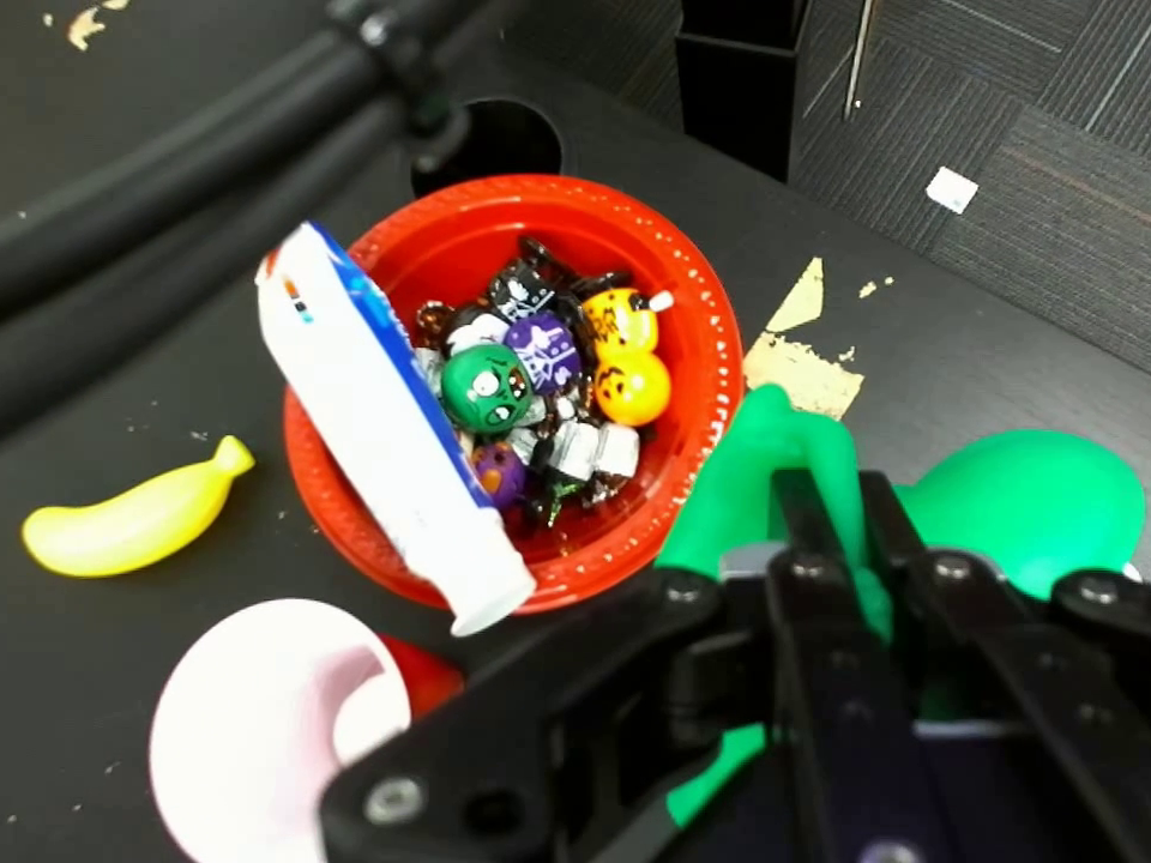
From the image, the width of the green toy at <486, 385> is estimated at 0.03 m.
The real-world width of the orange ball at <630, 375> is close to 0.03 m.
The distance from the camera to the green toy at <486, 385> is 0.32 m.
